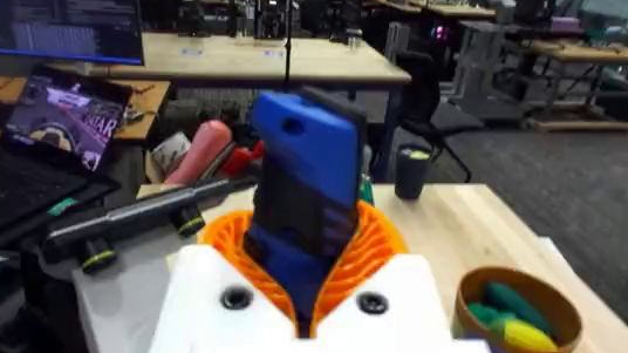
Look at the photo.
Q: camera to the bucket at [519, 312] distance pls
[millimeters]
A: 509 millimeters
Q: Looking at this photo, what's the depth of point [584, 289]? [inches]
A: 27.2 inches
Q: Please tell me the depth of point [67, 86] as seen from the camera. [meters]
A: 0.909 meters
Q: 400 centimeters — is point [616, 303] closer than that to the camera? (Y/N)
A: Y
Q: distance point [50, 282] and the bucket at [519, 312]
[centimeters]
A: 48.3 centimeters
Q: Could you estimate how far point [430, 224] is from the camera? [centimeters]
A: 80.8 centimeters
